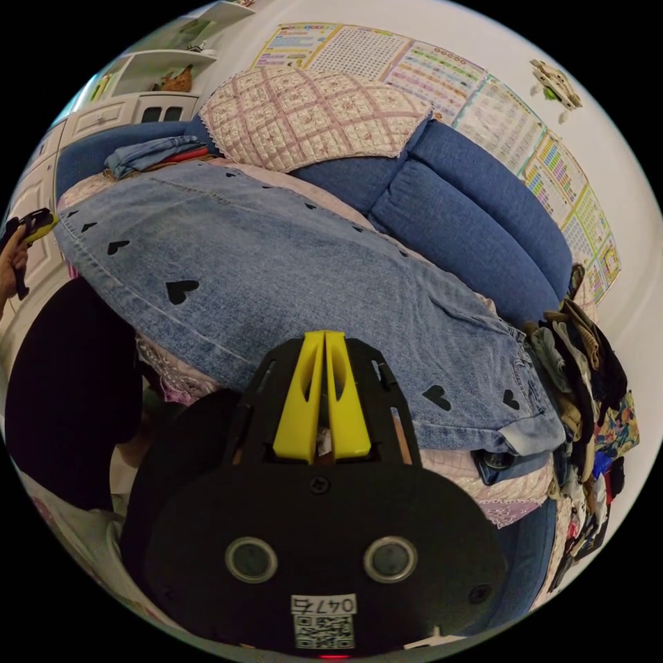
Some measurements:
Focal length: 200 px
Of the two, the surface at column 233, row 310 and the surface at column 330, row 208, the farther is the surface at column 330, row 208.
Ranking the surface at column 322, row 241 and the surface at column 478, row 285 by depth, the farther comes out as the surface at column 478, row 285.
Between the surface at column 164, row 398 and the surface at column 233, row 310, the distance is 48.8 centimeters.
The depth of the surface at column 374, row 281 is 59.2 centimeters.
